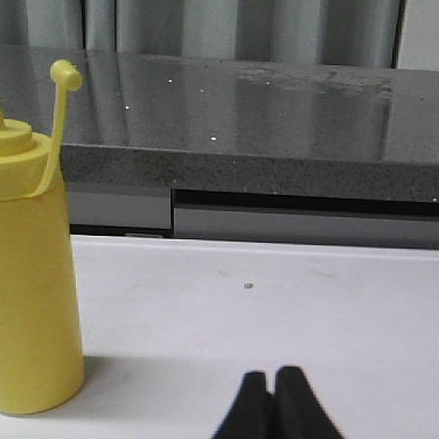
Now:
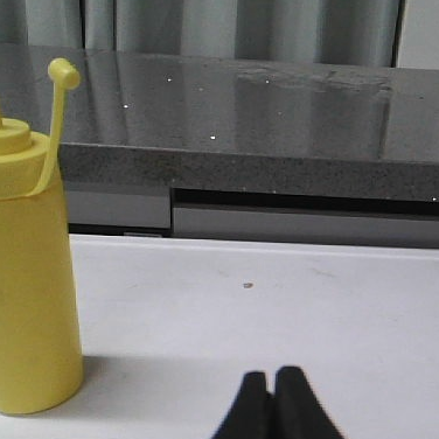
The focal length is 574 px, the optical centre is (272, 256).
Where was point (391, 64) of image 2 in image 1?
[392, 65]
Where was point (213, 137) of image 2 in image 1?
[213, 138]
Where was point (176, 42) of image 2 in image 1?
[177, 44]
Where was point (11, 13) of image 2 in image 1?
[12, 14]
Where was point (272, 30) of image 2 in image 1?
[273, 32]
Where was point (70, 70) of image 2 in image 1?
[72, 72]
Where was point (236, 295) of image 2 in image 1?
[236, 296]
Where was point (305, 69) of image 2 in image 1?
[306, 70]
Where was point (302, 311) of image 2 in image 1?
[303, 311]
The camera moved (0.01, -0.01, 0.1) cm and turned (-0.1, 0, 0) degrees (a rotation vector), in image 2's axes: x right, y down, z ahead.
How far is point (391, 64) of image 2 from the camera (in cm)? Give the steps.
Same point in image 1: (392, 65)
Lens distortion: small
With the camera's turn undone = (392, 65) rotated by (0.1, 0, 0) degrees = (392, 64)
Shift in x = 392 - 391 = 1 px, too small to triangulate
Depth ~ 110.3 cm
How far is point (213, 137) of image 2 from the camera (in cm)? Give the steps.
Same point in image 1: (213, 138)
Lens distortion: small
With the camera's turn undone = (213, 138) rotated by (0.1, 0, 0) degrees = (213, 137)
Shift in x = 213 - 213 = 0 px, too small to triangulate
Depth ~ 60.0 cm
